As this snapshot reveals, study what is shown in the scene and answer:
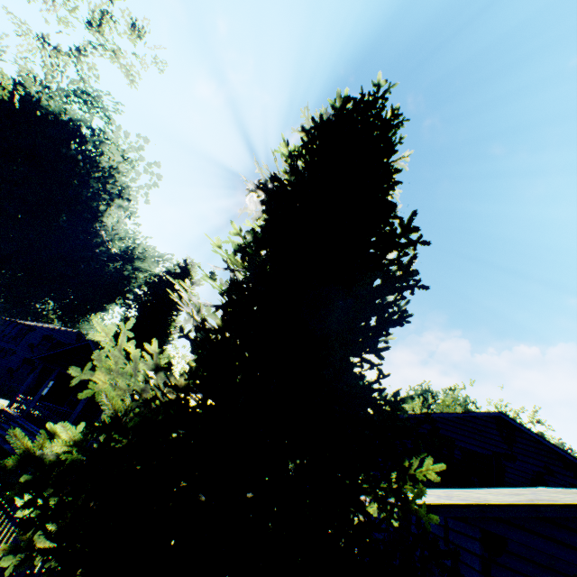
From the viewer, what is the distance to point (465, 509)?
566cm

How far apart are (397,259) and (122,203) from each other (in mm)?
32814

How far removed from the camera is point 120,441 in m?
3.44

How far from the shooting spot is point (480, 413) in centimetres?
1546

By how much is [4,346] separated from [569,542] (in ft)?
171

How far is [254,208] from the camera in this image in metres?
9.05

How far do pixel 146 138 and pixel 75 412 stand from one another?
94.3 feet

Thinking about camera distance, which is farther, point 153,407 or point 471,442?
point 471,442

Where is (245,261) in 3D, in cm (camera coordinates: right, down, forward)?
(-99, -63, 665)

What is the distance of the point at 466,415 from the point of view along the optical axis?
15.5m

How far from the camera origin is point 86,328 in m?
73.9

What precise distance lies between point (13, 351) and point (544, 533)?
170 feet

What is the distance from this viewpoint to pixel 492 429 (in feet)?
50.7

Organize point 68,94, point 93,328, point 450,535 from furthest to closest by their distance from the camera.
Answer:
1. point 93,328
2. point 68,94
3. point 450,535

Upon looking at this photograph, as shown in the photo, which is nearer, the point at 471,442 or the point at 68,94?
the point at 471,442

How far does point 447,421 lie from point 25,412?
1020 inches

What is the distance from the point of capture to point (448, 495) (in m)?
7.78

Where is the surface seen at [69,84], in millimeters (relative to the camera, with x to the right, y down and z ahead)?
(-22675, -21179, 29922)

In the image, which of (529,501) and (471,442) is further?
(471,442)

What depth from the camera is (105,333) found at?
5.13m

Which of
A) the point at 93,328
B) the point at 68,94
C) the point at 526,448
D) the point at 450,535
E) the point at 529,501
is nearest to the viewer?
the point at 529,501

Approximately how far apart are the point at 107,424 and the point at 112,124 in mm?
37767

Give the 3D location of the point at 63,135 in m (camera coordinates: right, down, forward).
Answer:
(-20.53, -13.95, 26.33)
